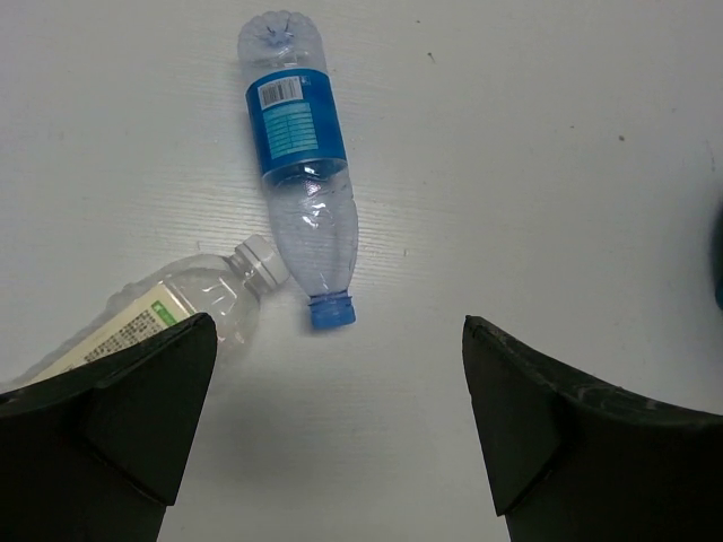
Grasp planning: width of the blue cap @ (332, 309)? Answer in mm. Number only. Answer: 30
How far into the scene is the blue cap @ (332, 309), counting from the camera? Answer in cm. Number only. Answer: 31.3
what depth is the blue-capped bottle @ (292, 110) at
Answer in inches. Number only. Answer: 11.7
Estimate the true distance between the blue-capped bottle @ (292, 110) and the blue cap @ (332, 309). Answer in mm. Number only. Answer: 139
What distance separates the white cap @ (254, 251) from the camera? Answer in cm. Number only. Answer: 29.5
